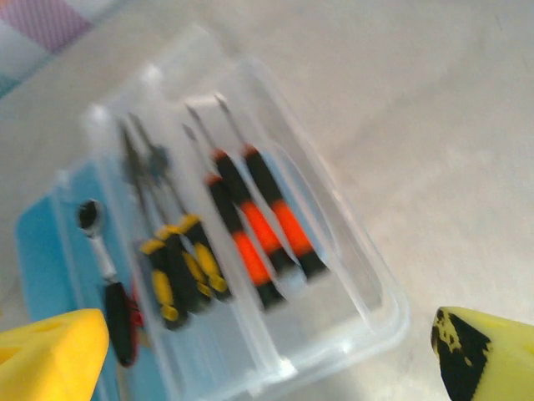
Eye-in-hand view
<question>Determine how far the end effector tips are from the orange-black screwdrivers seen at 263,219.
1: 112 millimetres
2: 36 millimetres
3: 53 millimetres
4: 77 millimetres</question>
<answer>1</answer>
<question>So is the ratchet seen at 107,280 left of the fingers, or right of them?
1: left
2: right</question>
<answer>1</answer>
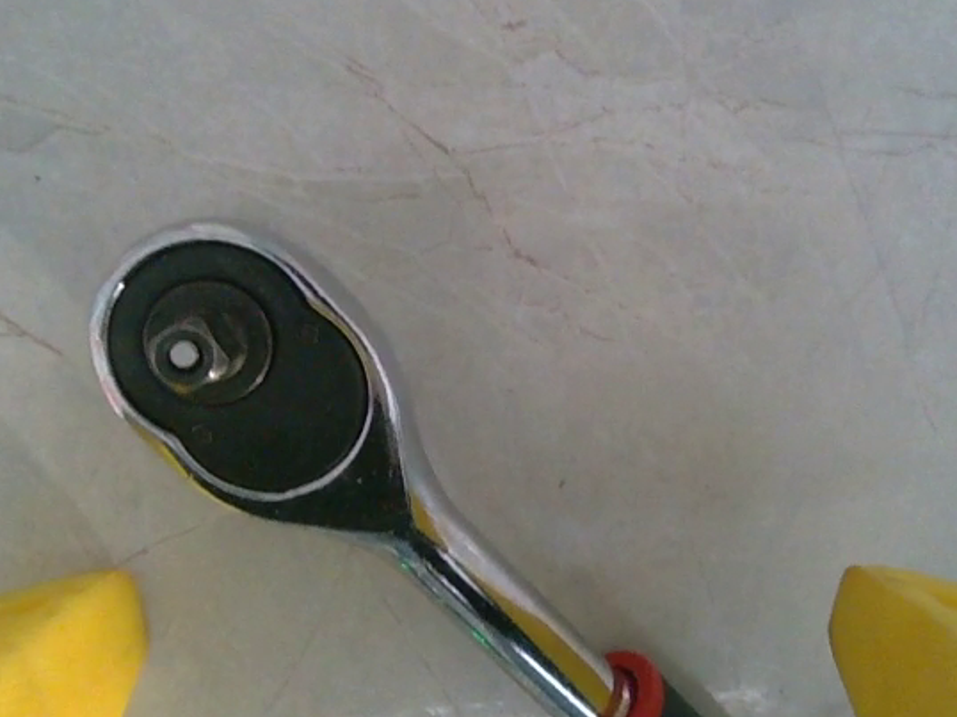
<question>Determine how far the end effector tips are from the ratchet seen at 278,394.
1: 9 millimetres
2: 87 millimetres
3: 19 millimetres
4: 41 millimetres</question>
<answer>4</answer>
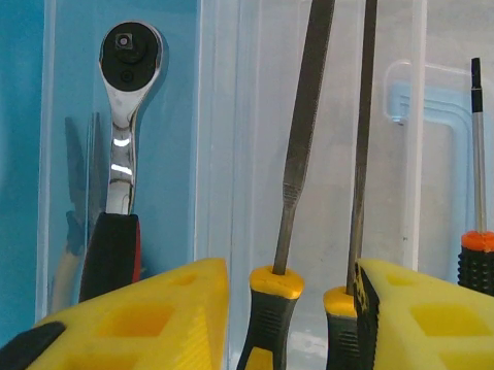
<question>Determine how far the end effector tips are from the small screwdriver seen at 483,260.
1: 58 millimetres
2: 31 millimetres</question>
<answer>1</answer>
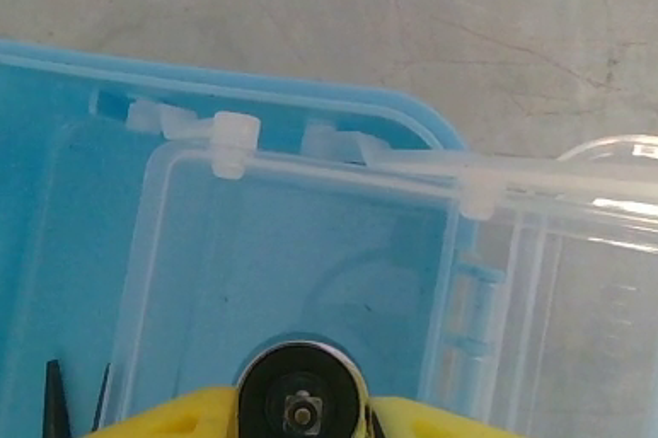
<question>Determine how far the end effector tips are from the steel ratchet seen at 304,403. Report lengths in millimetres.</question>
<answer>7 millimetres</answer>
